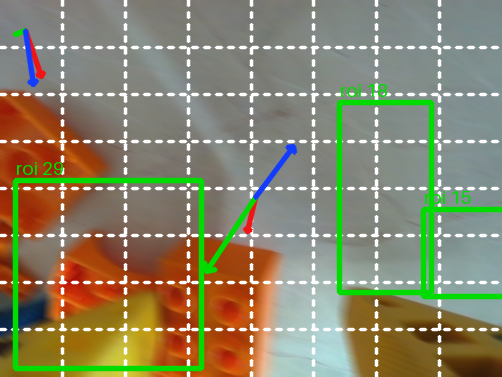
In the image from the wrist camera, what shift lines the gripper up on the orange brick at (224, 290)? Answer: 0.8 cm left, 0.9 cm up
